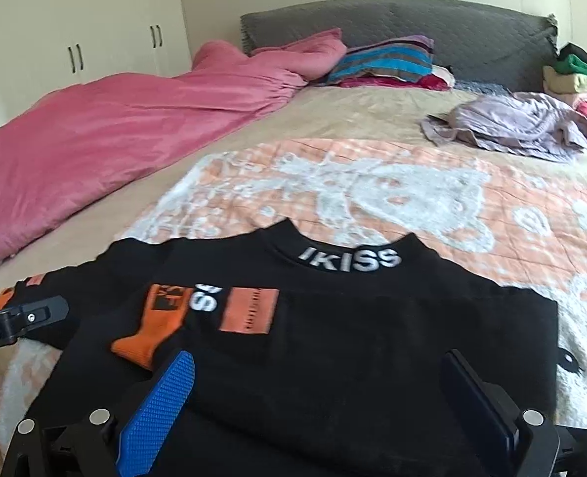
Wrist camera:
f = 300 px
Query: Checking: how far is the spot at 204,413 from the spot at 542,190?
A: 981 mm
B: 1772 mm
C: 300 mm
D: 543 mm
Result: D
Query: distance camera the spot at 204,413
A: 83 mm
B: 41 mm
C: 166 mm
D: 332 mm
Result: C
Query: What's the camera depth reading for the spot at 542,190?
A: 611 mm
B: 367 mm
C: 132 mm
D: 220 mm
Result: B
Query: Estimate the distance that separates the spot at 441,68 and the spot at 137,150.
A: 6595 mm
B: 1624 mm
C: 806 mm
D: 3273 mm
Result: B
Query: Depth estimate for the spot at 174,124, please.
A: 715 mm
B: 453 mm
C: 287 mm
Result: A
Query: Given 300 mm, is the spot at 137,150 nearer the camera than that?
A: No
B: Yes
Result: A
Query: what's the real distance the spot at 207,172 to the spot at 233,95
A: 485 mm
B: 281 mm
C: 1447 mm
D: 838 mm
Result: A
